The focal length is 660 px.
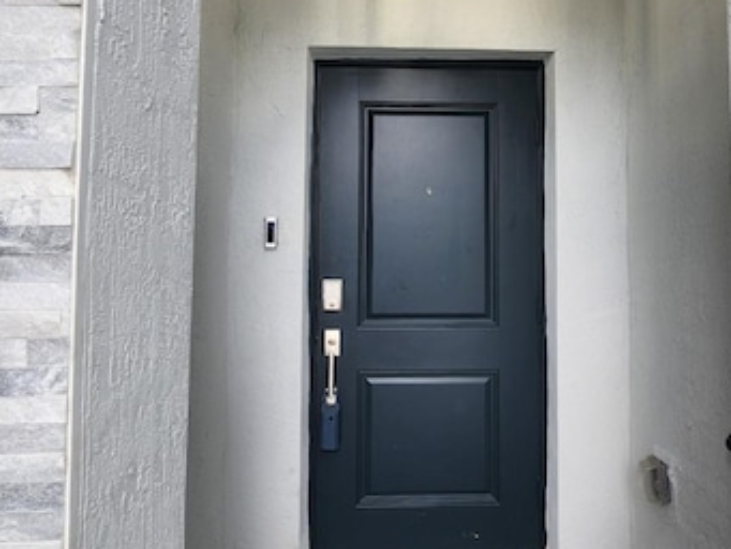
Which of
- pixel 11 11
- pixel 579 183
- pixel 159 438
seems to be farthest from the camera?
pixel 579 183

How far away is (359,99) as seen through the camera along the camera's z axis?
2.33 metres

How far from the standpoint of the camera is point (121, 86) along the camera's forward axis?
91 cm

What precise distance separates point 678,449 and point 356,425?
105cm

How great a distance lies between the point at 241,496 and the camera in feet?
7.51

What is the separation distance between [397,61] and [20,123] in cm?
168

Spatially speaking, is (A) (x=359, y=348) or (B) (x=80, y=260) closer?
(B) (x=80, y=260)

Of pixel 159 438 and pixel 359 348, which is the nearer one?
pixel 159 438

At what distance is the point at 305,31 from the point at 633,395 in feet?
5.51

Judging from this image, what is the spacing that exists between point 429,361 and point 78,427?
1621 mm

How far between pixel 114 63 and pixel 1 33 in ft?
0.44

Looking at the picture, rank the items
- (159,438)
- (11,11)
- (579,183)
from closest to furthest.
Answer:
(11,11) < (159,438) < (579,183)

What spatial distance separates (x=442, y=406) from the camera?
236 centimetres

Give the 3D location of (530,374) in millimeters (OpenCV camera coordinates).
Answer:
(594, 348, 2337)

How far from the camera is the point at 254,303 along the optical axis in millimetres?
2270

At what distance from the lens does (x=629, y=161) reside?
7.18ft

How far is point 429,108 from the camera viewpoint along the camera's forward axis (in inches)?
91.4

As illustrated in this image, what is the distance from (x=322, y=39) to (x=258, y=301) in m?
0.93

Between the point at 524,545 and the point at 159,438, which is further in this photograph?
the point at 524,545

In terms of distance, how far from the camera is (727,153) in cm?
158

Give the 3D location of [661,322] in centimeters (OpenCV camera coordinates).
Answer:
(92, 15, 198)

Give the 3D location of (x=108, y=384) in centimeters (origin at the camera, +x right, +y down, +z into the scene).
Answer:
(-34, 14, 92)

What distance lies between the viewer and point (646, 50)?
6.70 feet
